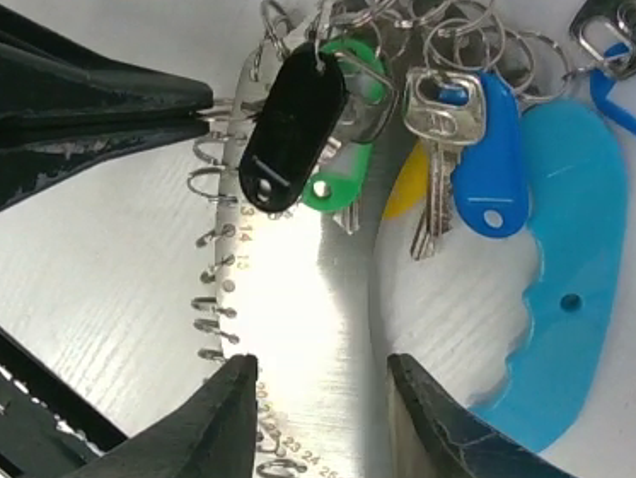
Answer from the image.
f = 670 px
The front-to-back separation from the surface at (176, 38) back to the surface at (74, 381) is 0.048 m.
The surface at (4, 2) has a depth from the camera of 0.236 m.
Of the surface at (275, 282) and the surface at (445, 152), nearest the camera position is the surface at (445, 152).
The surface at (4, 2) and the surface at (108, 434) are 0.167 m apart.
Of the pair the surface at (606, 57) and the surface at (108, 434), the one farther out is the surface at (108, 434).
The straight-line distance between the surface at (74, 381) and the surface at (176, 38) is 0.142 m.
